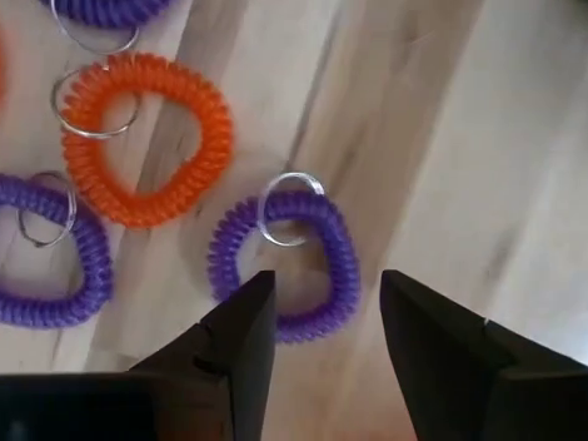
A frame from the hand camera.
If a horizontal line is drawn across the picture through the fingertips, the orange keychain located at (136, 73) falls above it.
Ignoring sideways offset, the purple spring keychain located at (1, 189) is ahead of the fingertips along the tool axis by 0.8 in.
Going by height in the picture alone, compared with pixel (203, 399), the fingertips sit higher.
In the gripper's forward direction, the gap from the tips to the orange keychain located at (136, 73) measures 1.2 in.
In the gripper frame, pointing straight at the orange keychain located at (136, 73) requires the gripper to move up.
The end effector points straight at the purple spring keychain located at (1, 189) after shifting 3.9 in left and 0.8 in up.
